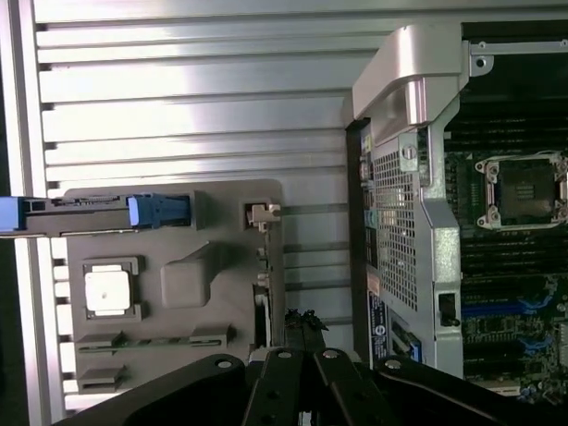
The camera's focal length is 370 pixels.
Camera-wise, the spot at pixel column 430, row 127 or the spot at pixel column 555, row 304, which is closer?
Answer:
Checking the spot at pixel column 430, row 127 against the spot at pixel column 555, row 304, the one with less depth is the spot at pixel column 430, row 127.
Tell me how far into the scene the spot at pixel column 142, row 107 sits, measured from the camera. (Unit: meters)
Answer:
Measured from the camera, the spot at pixel column 142, row 107 is 0.372 m away.
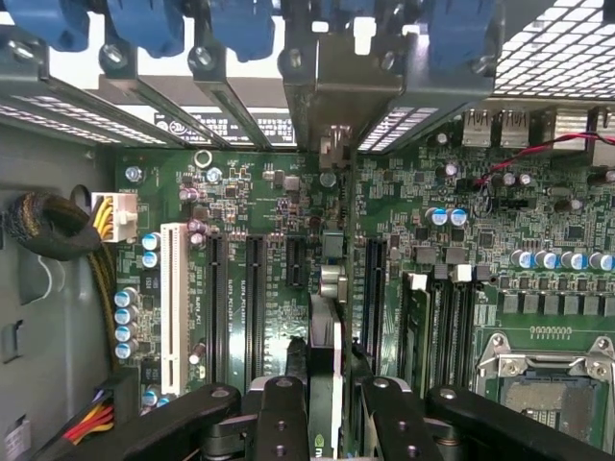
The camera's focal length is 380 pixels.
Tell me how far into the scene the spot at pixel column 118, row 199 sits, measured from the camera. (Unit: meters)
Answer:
Measured from the camera, the spot at pixel column 118, row 199 is 0.175 m away.
